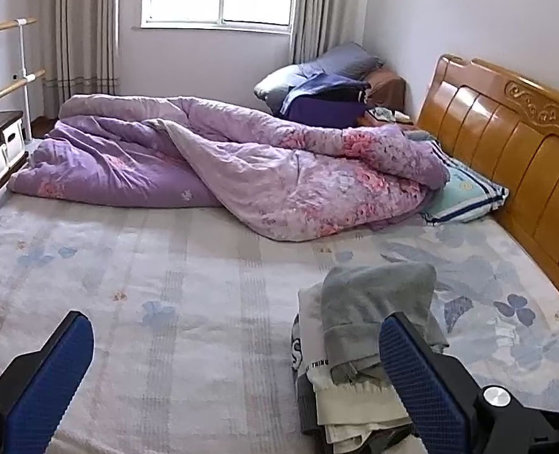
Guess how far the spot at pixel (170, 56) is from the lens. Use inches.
approximately 128.9 inches
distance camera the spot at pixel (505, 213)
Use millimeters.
approximately 1478 millimeters
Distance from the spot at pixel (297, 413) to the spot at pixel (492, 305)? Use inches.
approximately 29.0 inches
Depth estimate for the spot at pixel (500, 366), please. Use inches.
approximately 34.3 inches
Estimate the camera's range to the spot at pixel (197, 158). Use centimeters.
approximately 137.0 centimeters
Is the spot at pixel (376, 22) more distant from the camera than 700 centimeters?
no
